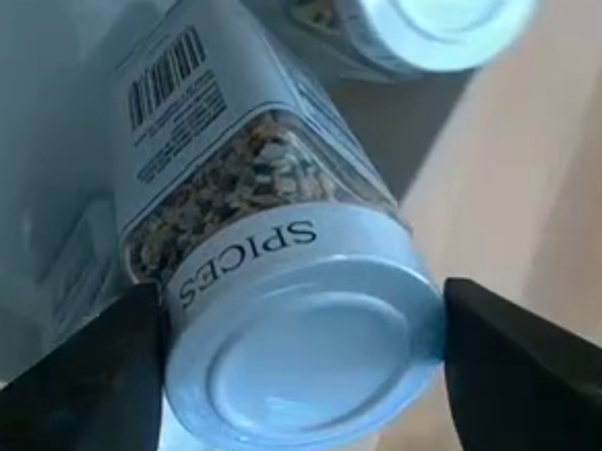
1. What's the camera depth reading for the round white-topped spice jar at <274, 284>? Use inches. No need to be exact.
4 inches.
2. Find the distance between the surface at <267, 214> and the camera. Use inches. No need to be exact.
The camera is 4 inches from the surface at <267, 214>.
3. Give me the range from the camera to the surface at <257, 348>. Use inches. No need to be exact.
I'd say 4 inches.
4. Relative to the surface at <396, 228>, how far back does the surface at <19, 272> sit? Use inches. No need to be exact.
Around 5 inches, I think.
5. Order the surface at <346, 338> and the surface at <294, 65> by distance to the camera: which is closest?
The surface at <346, 338> is the nearer one.
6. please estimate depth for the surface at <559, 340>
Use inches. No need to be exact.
3 inches.
